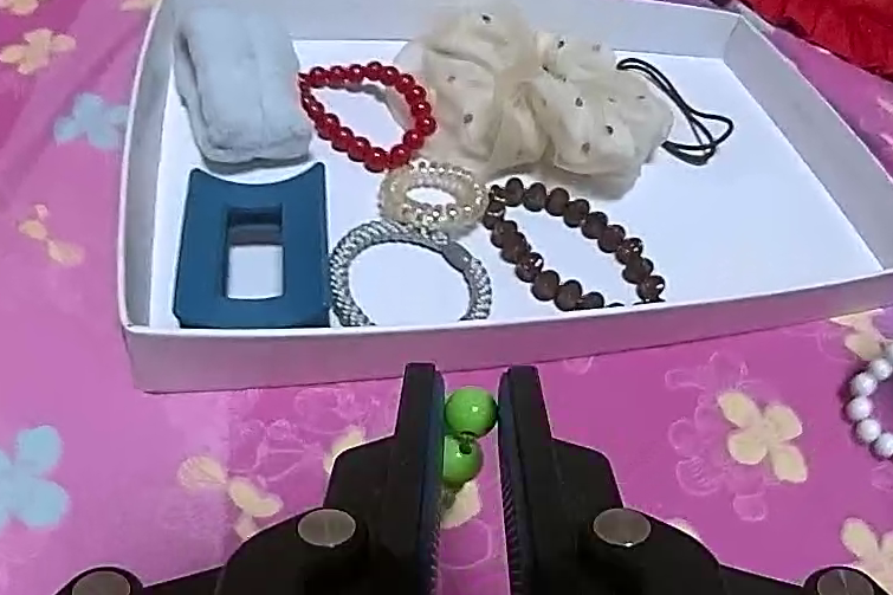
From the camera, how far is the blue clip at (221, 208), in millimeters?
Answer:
approximately 230 mm
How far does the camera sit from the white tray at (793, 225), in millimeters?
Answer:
approximately 331 mm
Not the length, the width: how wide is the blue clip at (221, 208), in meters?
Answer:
approximately 0.047 m
